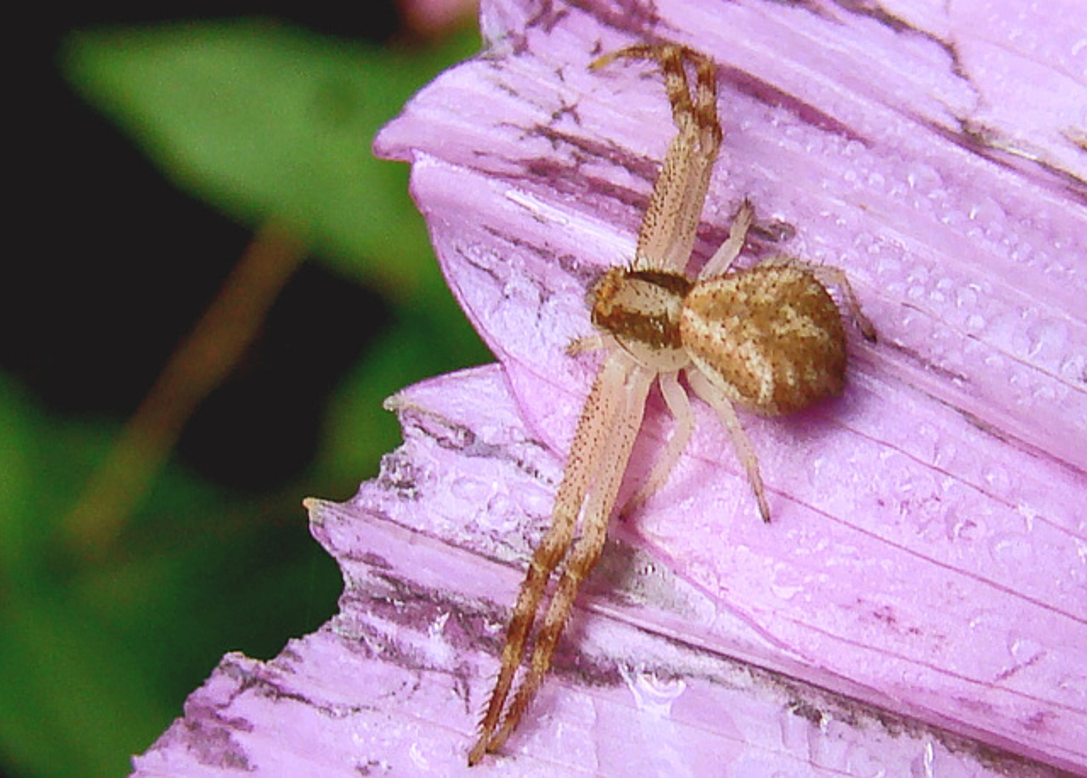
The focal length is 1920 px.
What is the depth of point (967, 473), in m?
0.049
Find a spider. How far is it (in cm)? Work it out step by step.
Position in the image: (663, 340)
Edge pixels: (474, 763), (714, 70)
Apparent span = sqrt((714 - 474)**2 + (763 - 70)**2) = 733 px
Actual span ~ 2.0 cm
Distance from the camera = focal length * actual span / apparent span = 1920 * 2.0 / 733 = 5.2 cm
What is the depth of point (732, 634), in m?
0.049
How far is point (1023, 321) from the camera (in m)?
0.049
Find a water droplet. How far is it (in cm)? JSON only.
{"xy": [653, 692], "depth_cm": 4.8}
